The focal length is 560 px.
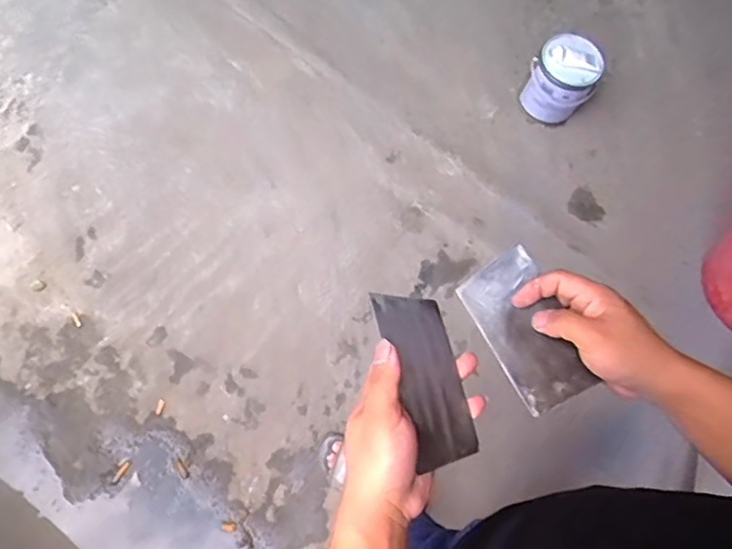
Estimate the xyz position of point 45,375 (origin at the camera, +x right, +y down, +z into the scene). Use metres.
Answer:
(-0.751, 0.236, 1.309)

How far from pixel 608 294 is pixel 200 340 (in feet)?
3.486

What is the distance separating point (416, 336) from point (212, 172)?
3.507 ft

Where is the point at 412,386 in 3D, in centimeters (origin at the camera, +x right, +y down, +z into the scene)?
(3.6, 8.6, 43.0)

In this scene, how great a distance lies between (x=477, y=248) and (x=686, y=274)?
0.546m

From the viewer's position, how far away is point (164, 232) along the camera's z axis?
4.527 feet

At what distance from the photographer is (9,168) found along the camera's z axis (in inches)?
56.45

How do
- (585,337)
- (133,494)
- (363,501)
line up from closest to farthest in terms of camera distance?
(363,501), (585,337), (133,494)

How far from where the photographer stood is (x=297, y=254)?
1.350 metres

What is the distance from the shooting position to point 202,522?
4.063 ft

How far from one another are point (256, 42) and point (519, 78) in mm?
735

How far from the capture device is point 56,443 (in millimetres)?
1259

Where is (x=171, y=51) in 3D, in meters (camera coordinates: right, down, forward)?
(-0.527, -0.603, 1.516)

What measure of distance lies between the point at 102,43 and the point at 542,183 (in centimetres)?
121.9

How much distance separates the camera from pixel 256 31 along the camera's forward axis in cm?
157.5

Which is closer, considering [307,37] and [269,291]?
[269,291]

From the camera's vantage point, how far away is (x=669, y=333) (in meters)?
1.416

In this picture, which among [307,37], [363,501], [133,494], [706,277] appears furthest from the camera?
[307,37]

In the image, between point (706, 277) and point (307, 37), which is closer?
point (706, 277)

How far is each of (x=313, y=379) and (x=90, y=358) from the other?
534mm

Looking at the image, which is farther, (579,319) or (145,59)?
(145,59)

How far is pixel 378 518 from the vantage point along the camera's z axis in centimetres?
37.7

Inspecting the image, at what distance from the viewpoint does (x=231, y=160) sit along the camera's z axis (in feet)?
4.570
